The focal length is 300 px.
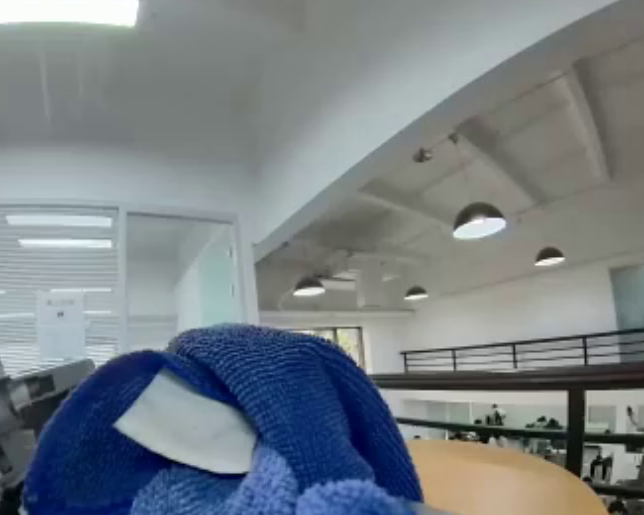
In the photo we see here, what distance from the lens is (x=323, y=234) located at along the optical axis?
5.496 m

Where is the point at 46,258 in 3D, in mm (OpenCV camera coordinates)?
(-1869, -112, 1585)

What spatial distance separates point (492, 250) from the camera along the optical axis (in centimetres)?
562.9

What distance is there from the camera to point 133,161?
7.224ft

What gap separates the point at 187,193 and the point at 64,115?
4.245 feet

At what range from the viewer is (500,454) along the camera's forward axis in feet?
2.587

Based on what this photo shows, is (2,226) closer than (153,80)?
Yes

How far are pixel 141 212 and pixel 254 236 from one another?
0.954 metres

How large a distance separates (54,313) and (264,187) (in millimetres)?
1921

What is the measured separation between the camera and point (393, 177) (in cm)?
451.5

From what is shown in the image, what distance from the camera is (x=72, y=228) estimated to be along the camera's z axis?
176.2cm

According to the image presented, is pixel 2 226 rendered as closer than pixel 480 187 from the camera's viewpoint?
Yes

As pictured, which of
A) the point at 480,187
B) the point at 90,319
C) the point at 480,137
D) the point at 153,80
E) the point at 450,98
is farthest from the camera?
the point at 480,187

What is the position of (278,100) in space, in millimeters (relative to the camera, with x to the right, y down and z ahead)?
(-326, -1350, 2530)

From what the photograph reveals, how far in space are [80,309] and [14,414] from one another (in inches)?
75.41

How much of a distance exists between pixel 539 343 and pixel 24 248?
23.446 feet

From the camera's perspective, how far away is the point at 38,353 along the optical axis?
1.350 meters

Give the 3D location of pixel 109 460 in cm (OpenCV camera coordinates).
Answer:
(-5.9, 5.5, 5.8)

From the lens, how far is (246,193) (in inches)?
106.31

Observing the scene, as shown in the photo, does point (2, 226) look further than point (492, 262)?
No

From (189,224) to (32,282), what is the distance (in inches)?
50.55

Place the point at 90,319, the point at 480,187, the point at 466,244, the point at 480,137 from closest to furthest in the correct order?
the point at 90,319
the point at 480,137
the point at 480,187
the point at 466,244

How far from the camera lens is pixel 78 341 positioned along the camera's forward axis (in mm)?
1524
